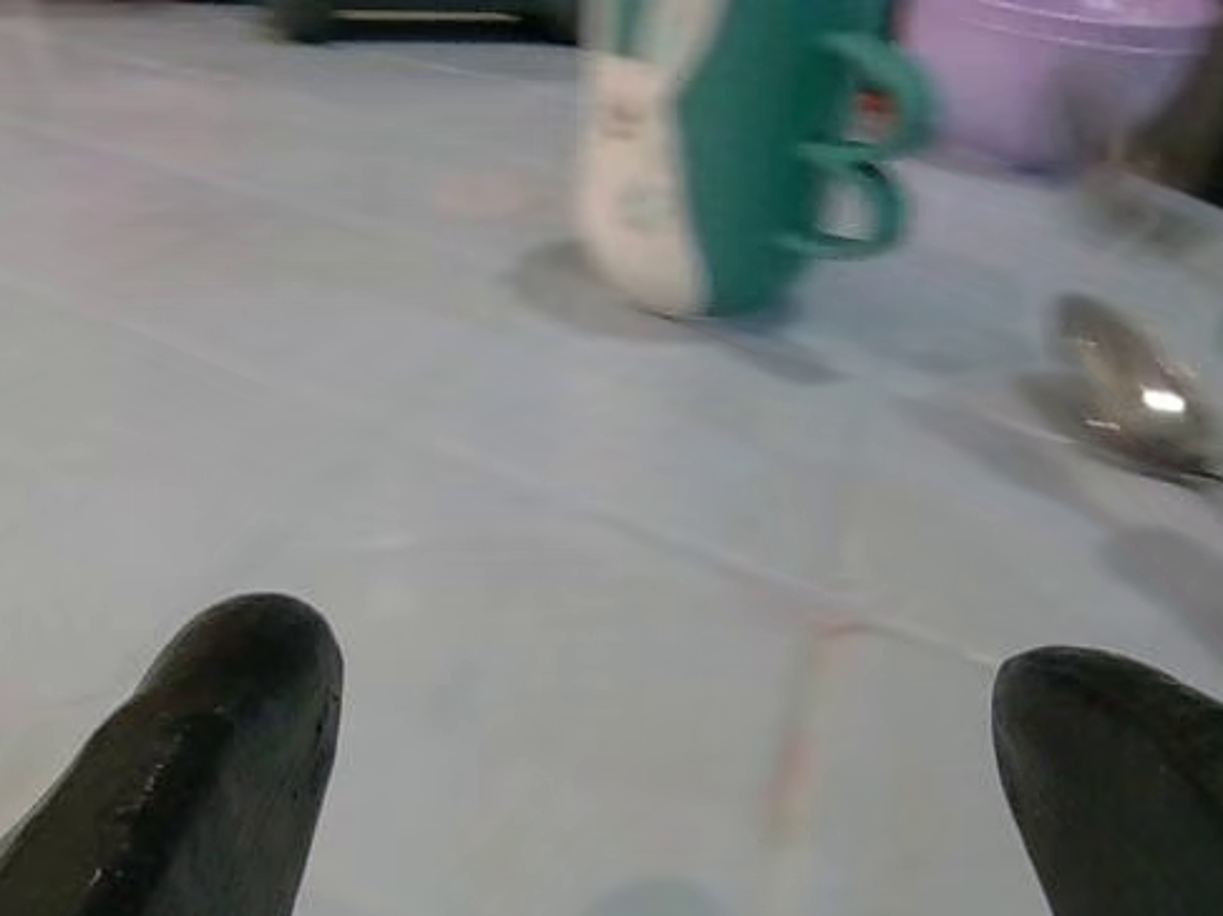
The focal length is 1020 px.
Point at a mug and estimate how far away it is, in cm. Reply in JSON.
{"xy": [715, 119], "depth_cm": 25.8}
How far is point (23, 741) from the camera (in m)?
0.16
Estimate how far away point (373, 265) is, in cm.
31.6
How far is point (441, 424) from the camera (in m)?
0.25
